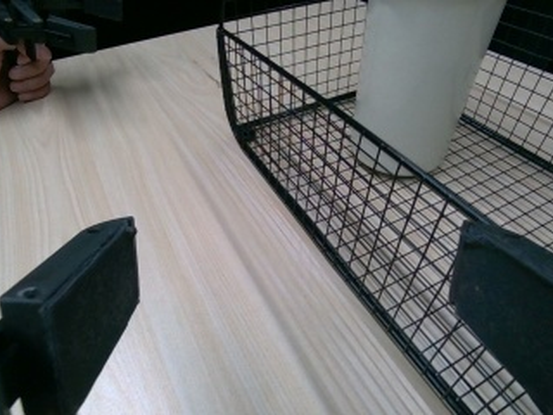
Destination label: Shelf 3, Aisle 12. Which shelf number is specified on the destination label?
The label specifies Shelf 3.
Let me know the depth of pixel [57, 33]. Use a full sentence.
The distance from the camera to pixel [57, 33] is 32.9 centimeters.
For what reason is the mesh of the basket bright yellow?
The mesh is black, not yellow.
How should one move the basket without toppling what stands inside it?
Keep it level and move slowly.
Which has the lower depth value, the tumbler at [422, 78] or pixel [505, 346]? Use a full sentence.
Of the tumbler at [422, 78] and pixel [505, 346], nearest the camera position is pixel [505, 346].
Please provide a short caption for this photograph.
Pale container in a wire basket on a wooden surface
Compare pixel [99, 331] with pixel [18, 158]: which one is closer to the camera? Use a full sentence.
Measured from the camera, the closer of pixel [99, 331] and pixel [18, 158] is pixel [99, 331].
